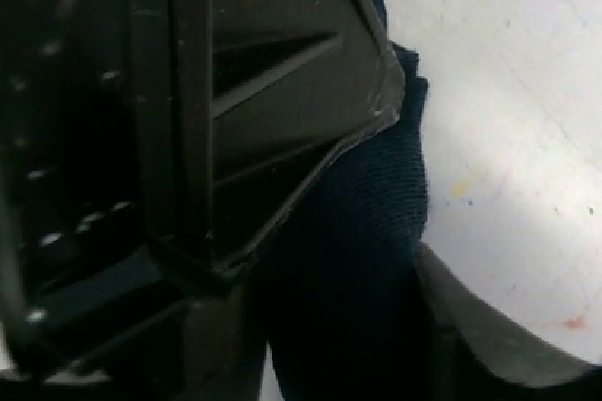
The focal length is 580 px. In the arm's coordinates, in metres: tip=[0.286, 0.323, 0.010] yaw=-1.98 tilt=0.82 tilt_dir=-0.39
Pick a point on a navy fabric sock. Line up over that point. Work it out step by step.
Navy fabric sock: pixel (333, 286)
Spot straight below the gripper: (339, 255)
Offset right in the image ~ 0.001 m
Offset up in the image ~ -0.002 m
Image right, in the arm's axes = (cos(yaw), sin(yaw)) = (cos(-1.98), sin(-1.98)) = (-0.398, -0.917)
Image up, in the arm's axes = (-sin(yaw), cos(yaw)) = (0.917, -0.398)
Move = offset right * image right + offset up * image up = 0.001 * (-0.398, -0.917) + (-0.002) * (0.917, -0.398) = (-0.002, 0.000) m
Goal = tip + move = (0.286, 0.323) + (-0.002, 0.000) = (0.284, 0.323) m
Distance to move = sqrt((-0.002)**2 + 0.000**2) = 0.002 m
Lined up already (within 0.02 m)? 0.002 < 0.02, so yes
